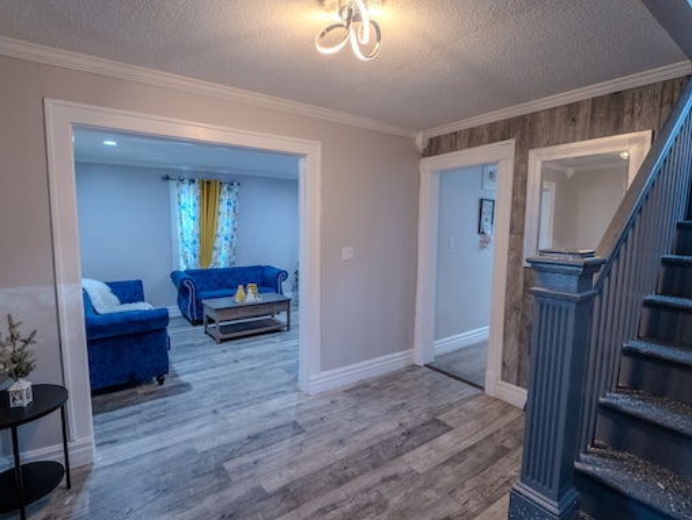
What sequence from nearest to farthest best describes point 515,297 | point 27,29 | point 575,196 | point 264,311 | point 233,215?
point 27,29, point 515,297, point 575,196, point 264,311, point 233,215

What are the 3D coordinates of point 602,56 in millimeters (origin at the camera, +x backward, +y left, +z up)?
(-1976, -1360, 1076)

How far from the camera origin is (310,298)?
9.83 ft

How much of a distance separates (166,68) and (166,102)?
0.20 metres

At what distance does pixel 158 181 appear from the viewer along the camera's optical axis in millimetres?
5686

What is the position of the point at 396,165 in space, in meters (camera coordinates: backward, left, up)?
(-3.40, -0.46, 0.87)

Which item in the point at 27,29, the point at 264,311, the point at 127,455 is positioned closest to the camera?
the point at 27,29

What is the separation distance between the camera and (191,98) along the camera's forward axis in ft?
7.75

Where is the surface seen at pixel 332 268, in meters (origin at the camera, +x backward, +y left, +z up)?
(-3.10, 0.12, -0.08)

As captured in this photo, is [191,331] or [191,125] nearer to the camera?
[191,125]

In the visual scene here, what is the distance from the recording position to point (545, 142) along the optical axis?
105 inches

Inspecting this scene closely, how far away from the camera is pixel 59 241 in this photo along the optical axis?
1.99m

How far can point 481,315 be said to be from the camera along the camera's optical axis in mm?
4597

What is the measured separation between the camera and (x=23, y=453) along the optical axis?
6.50ft

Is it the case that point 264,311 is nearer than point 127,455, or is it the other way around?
point 127,455

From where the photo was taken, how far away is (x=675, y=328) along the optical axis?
5.64ft

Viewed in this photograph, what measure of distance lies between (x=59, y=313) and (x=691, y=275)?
3341 millimetres

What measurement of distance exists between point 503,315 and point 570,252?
1.90 metres

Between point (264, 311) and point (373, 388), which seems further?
point (264, 311)

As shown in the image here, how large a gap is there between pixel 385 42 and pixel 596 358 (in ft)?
5.60

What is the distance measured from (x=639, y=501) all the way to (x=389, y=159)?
2.79 meters

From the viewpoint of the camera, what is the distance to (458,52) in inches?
76.1

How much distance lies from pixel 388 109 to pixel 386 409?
2342 millimetres
